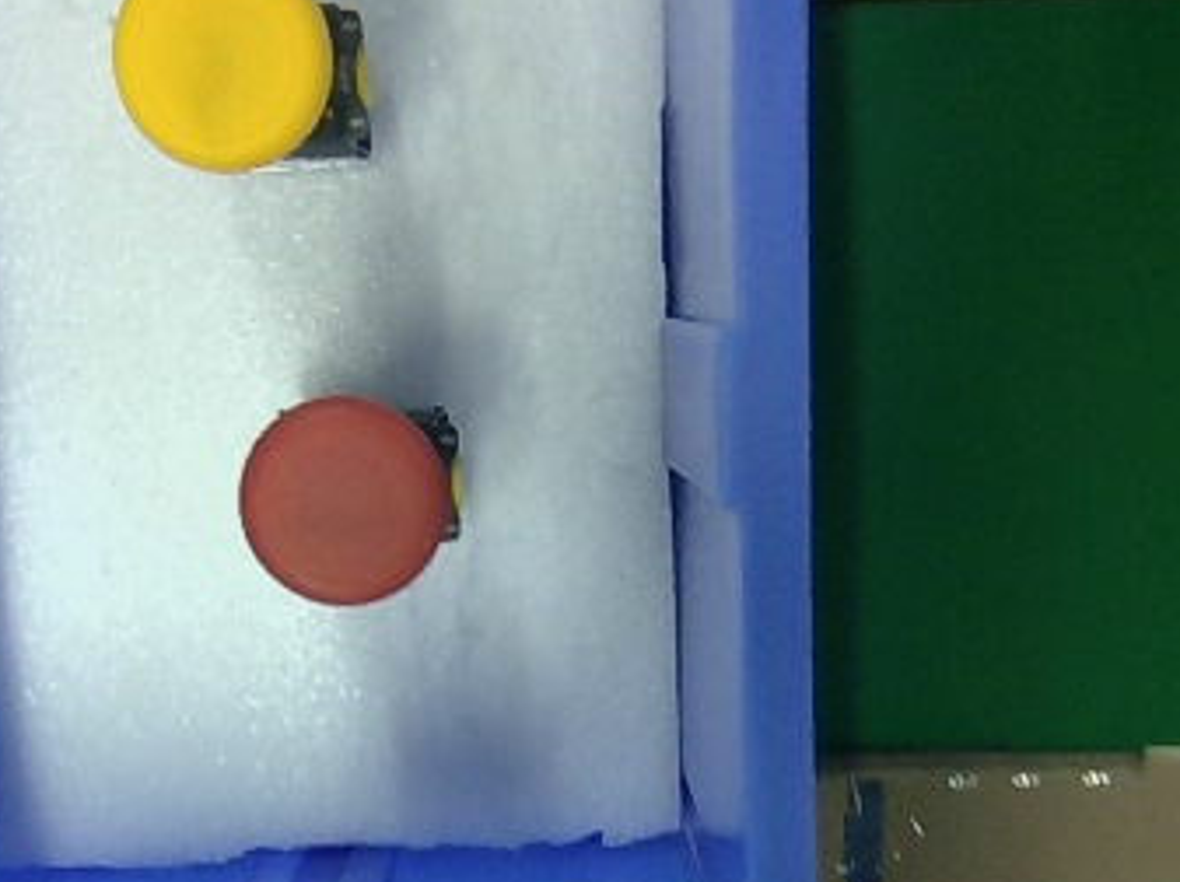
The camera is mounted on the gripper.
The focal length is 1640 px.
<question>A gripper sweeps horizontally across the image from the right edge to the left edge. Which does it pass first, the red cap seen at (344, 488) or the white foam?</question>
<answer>the red cap</answer>
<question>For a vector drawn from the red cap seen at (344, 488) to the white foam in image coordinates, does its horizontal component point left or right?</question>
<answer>left</answer>
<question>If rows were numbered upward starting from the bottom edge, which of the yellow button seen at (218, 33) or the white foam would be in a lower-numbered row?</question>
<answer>the white foam</answer>
